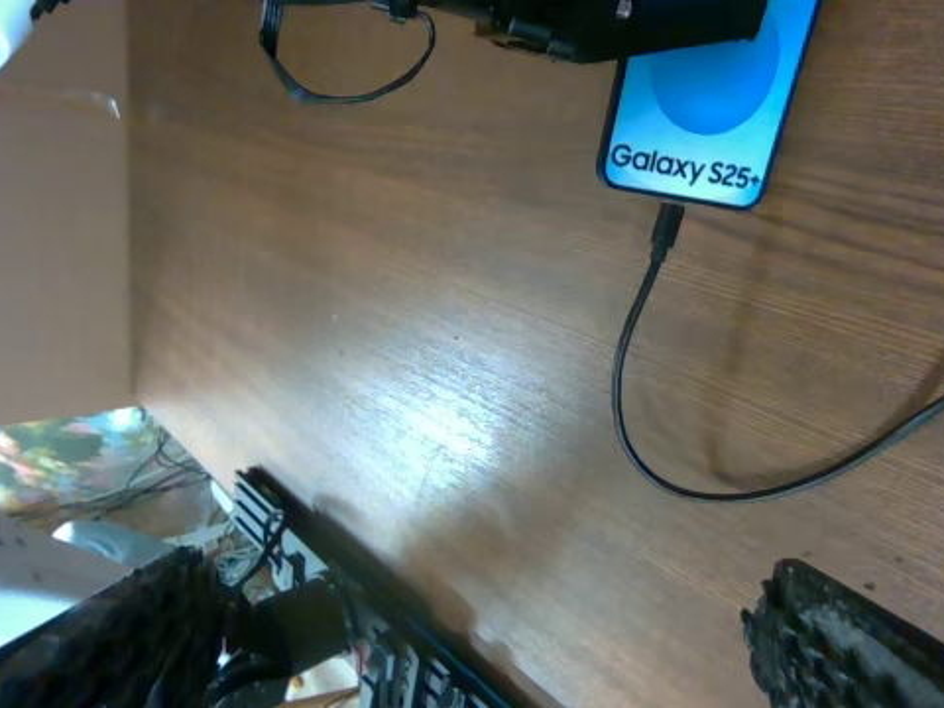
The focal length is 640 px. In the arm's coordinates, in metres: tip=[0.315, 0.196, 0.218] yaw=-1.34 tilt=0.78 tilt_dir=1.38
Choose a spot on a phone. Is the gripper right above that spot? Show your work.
Phone: at (703, 97)
Where the gripper would land: (867, 383)
Gap right in the image ≈ -0.069 m
Gap up in the image ≈ 0.121 m
Image right, in the arm's axes = (cos(yaw), sin(yaw)) = (cos(-1.34), sin(-1.34)) = (0.229, -0.973)
Image up, in the arm's axes = (-sin(yaw), cos(yaw)) = (0.973, 0.229)
Move = gap right × image right + gap up × image up = -0.069 × (0.229, -0.973) + 0.121 × (0.973, 0.229) = (0.102, 0.095) m
Goal = tip + move = (0.315, 0.196) + (0.102, 0.095) = (0.417, 0.291) m
Distance to move = √(0.102² + 0.095²) = 0.139 m
Lined up (within 0.02 m)? 0.139 ≥ 0.02, so no
